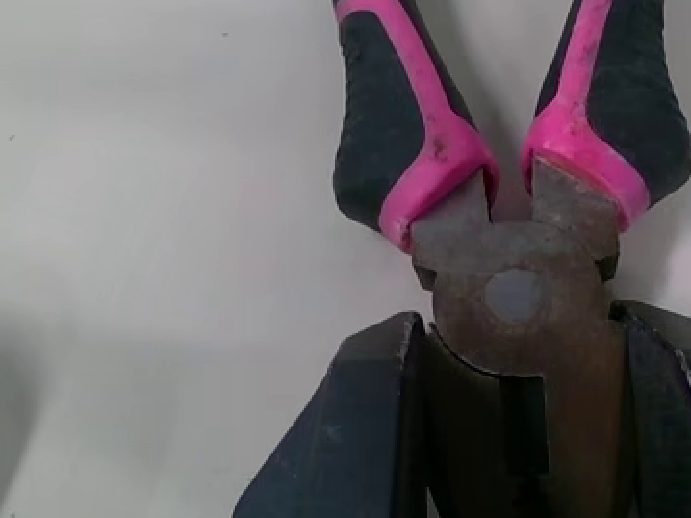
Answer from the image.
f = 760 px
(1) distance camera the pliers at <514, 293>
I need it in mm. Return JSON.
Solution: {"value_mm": 87}
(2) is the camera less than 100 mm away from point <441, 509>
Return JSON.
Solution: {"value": true}
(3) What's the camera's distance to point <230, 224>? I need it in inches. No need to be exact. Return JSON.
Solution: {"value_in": 5}
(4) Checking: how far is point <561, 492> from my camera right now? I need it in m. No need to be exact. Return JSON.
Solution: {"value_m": 0.08}
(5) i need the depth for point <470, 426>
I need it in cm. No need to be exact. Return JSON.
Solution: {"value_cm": 8}
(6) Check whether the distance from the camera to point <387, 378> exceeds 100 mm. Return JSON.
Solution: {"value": false}
